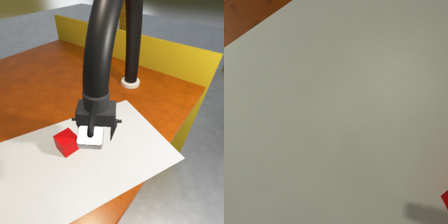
From the viewpoint of this photo, the spot at 324,42 is 180mm away.
From the spot at 367,148 to the spot at 358,44 it is 79mm.
In camera coordinates, the spot at 306,19 has a depth of 178mm.
The camera sees the spot at 367,148 at a depth of 194mm.
The camera sees the spot at 358,44 at a depth of 177mm.
